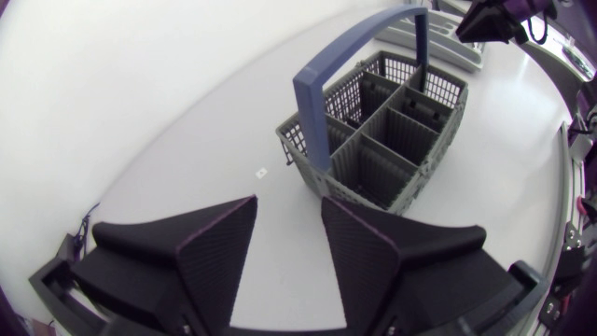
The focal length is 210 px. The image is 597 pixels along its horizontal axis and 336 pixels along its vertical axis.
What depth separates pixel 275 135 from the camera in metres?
0.40

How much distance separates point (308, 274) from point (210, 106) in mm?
486

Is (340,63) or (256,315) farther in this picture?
(256,315)

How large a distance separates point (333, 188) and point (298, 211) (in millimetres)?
120

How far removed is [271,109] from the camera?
1.490 feet

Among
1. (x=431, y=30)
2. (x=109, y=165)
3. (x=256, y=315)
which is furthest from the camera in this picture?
(x=109, y=165)

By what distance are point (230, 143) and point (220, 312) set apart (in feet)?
1.27

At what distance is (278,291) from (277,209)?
0.396 ft

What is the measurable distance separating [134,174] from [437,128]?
2.252 ft

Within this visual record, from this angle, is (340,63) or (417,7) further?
(417,7)

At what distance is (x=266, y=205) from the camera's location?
1.032ft

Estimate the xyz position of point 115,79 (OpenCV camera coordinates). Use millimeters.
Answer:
(-460, -191, 391)

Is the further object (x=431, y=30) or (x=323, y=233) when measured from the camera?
(x=431, y=30)

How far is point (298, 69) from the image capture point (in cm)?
52.9

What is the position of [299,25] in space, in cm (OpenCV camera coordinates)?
(3.7, -47.0, 68.5)

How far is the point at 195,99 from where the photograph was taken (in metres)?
0.59

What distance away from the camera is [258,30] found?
601 millimetres

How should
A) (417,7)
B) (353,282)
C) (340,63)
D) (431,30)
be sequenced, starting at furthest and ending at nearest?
(431,30) → (417,7) → (340,63) → (353,282)

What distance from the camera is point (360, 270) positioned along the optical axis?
65 mm

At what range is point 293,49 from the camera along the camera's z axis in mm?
621

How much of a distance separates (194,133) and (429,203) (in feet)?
1.70

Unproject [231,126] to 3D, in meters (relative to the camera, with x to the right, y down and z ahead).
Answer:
(-0.130, -0.058, 0.460)

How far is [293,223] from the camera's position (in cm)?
28.4
